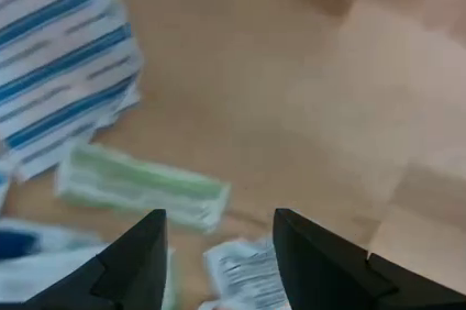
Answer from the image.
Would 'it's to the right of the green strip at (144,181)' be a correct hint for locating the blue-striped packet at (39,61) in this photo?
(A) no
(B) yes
A
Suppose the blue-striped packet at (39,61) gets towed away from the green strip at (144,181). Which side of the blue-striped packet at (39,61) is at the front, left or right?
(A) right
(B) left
B
